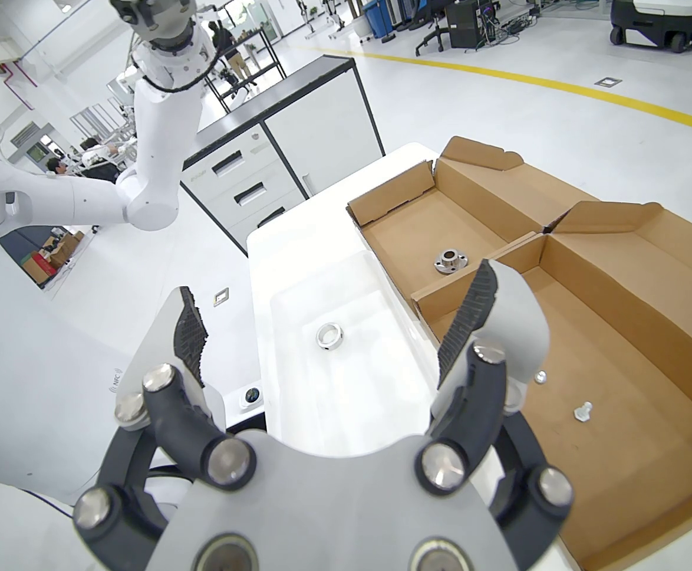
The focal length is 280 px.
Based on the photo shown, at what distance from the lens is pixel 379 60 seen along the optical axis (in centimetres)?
369.2

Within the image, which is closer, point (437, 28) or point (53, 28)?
point (437, 28)

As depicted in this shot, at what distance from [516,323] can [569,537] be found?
1.105 ft

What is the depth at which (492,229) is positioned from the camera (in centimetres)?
51.7

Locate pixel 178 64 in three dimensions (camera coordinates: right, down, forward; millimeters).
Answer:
(-226, -294, 348)

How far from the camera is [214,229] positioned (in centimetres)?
249.3

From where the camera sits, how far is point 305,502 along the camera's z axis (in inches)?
2.13

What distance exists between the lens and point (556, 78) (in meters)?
1.92

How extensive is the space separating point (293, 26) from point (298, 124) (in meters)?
5.76

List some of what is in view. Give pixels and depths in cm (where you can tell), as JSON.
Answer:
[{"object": "flanged metal hub", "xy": [448, 260], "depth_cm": 49.2}, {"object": "grey drawer cabinet", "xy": [283, 164], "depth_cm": 103.8}, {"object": "smaller metal ring", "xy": [330, 335]}]

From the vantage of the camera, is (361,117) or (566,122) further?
(566,122)

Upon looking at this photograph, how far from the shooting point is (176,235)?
8.925 ft

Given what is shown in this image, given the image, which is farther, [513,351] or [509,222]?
[509,222]

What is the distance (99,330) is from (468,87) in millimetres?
3636

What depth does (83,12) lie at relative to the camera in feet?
12.37

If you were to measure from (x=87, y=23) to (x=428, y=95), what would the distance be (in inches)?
222.20

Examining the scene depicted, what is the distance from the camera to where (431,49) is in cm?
323.8

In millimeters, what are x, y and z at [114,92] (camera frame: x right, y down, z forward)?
(-4079, -3365, 4518)
